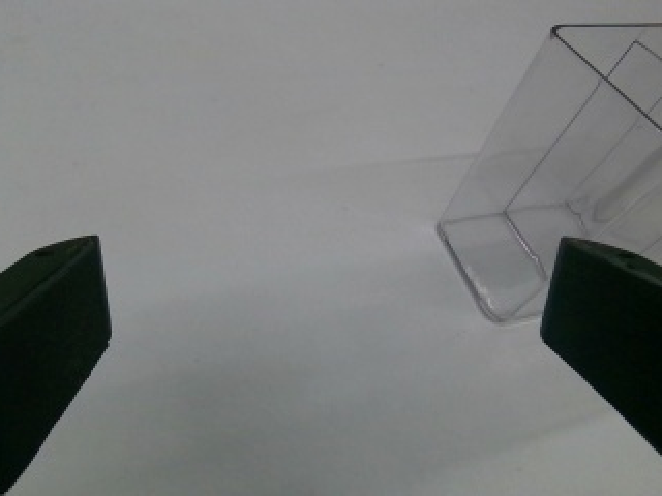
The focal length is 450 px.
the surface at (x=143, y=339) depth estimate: 17 cm.
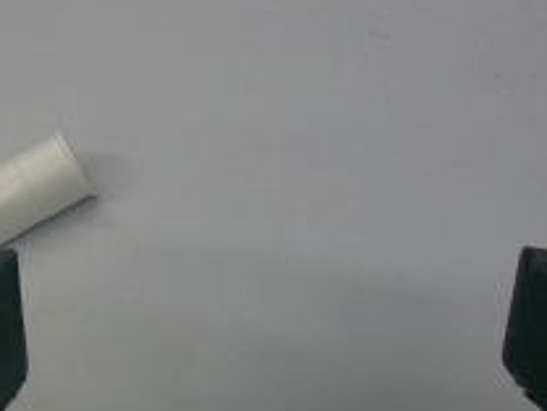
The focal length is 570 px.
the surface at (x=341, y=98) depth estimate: 22 cm.
